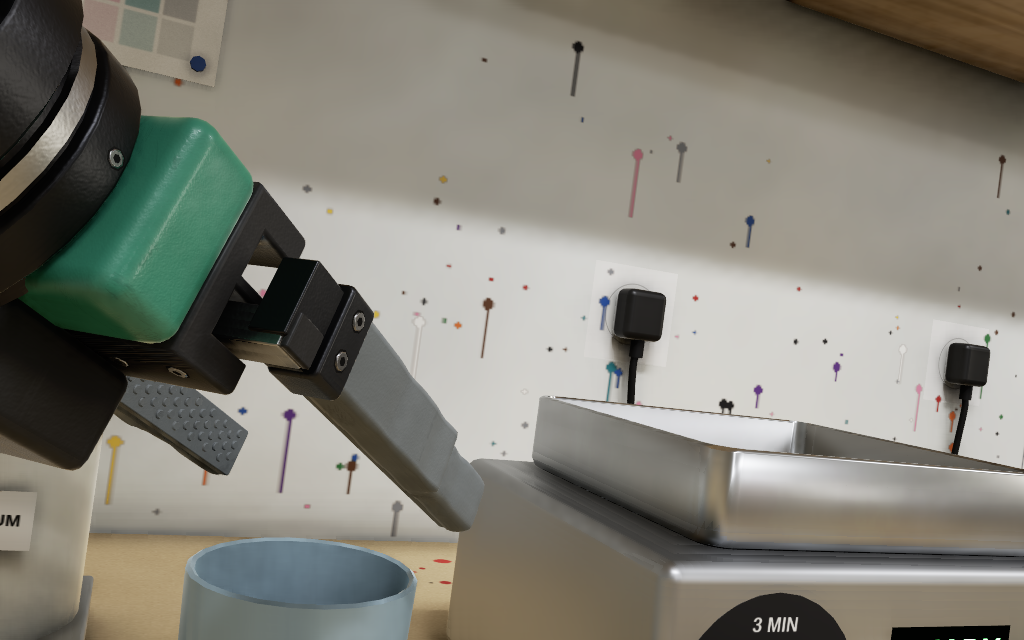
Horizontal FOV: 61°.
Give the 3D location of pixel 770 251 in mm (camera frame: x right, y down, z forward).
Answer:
(227, -60, 758)

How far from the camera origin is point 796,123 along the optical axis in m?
0.76

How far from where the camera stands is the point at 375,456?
212mm

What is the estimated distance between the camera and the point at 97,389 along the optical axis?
170 mm

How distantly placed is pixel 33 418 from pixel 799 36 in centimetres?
74.2

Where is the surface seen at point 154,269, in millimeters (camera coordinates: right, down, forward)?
(-61, -9, 147)

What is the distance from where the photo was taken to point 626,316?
0.68m

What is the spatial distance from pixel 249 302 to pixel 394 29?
0.49 meters

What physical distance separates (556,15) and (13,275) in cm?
58.5

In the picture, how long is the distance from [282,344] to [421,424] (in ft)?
0.20

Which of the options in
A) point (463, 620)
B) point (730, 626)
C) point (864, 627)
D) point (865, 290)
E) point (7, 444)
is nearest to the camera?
point (7, 444)

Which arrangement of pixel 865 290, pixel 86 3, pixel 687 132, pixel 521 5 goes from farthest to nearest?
pixel 865 290 > pixel 687 132 > pixel 521 5 > pixel 86 3

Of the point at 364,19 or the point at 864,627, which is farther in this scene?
the point at 364,19

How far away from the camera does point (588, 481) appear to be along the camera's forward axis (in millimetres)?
364

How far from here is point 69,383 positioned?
164 millimetres

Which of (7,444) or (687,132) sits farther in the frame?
(687,132)

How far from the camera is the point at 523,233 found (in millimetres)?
664

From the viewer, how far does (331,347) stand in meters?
0.17

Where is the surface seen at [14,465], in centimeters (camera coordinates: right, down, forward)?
(-18.6, 5.4, 32.3)

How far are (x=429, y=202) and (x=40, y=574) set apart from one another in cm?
37.2

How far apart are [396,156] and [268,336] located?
47.6cm

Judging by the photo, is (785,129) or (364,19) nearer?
(364,19)

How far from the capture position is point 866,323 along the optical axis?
2.640 ft
